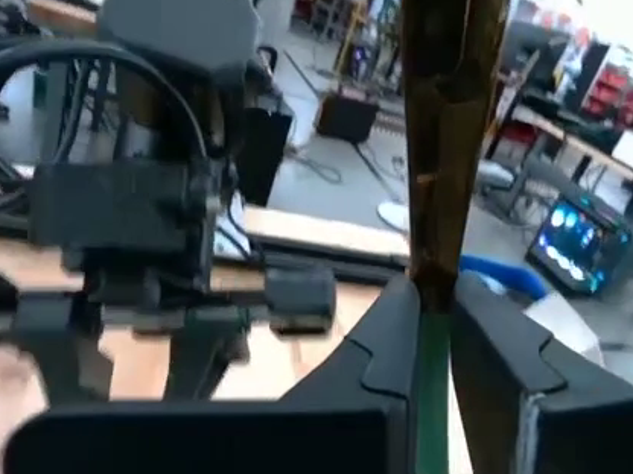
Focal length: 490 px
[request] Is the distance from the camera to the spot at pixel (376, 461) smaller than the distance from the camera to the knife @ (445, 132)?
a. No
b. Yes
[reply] b.
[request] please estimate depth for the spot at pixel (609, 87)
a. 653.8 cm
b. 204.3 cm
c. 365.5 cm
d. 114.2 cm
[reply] c.
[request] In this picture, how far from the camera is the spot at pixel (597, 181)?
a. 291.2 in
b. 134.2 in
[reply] b.
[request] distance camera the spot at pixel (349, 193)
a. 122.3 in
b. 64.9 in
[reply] a.
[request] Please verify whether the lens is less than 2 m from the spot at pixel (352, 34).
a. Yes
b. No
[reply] b.
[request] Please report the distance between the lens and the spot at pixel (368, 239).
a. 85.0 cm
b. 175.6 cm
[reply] a.
